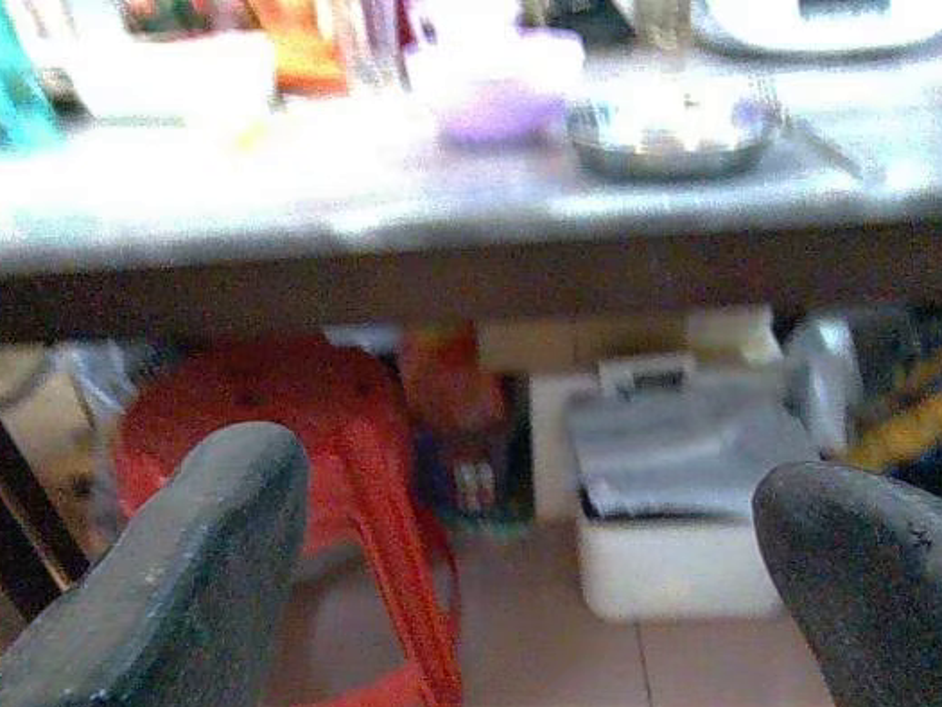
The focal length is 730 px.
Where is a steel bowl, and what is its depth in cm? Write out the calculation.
Position in the image: (707, 126)
Edges: (569, 131), (779, 125)
Size in the image = √((779 - 569)² + (131 - 125)²) = 210 px
Real size ≈ 14.3 cm
Depth = focal length × real size / size in the image = 730 × 14.3 / 210 = 49.7 cm
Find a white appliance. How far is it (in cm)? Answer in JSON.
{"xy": [802, 27], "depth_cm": 71.5}
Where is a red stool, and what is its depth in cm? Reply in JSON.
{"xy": [348, 438], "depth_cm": 70.4}
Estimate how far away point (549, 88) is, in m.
0.521
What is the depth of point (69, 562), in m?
1.144
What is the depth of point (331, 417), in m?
0.718
